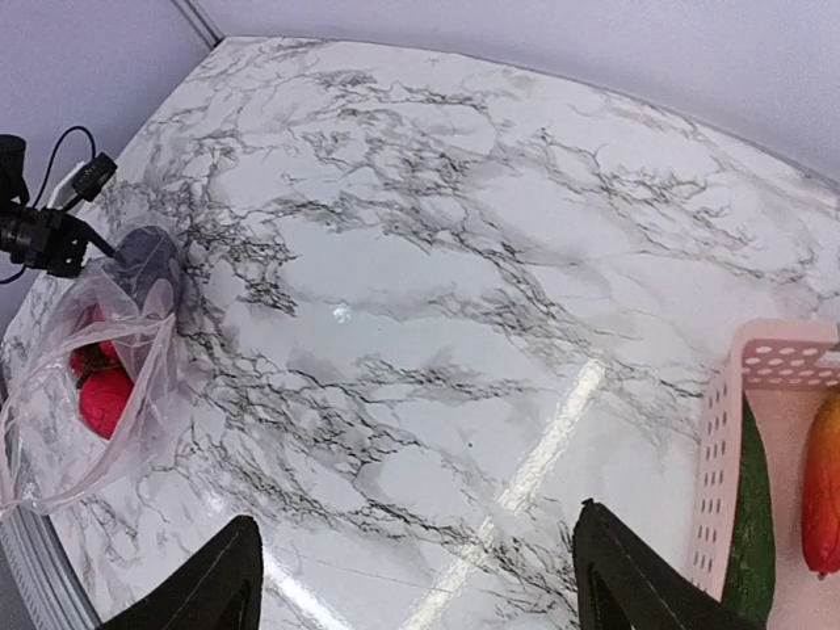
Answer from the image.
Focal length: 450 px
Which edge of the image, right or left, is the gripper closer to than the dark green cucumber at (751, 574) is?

Left

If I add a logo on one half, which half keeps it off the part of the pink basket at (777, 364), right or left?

Left

